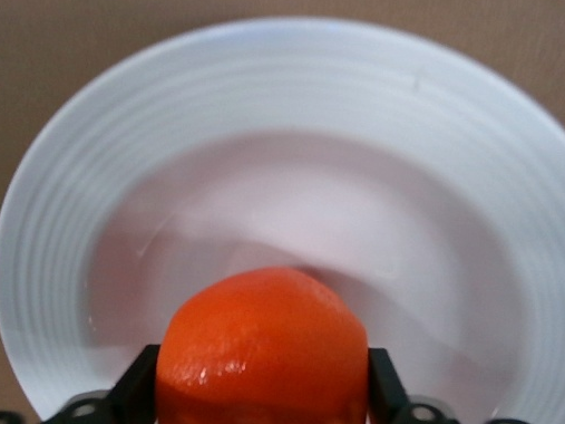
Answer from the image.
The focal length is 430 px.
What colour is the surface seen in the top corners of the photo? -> Brown
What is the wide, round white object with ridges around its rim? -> A plate or shallow bowl
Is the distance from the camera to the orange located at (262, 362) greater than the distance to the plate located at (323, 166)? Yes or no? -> No
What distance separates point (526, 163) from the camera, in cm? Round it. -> The camera is 12 centimeters from point (526, 163).
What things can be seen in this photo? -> A shiny, rounded orange-red object held by black gripper fingers, and a white ridged dish on a brown surface.
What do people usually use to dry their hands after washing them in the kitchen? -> A towel
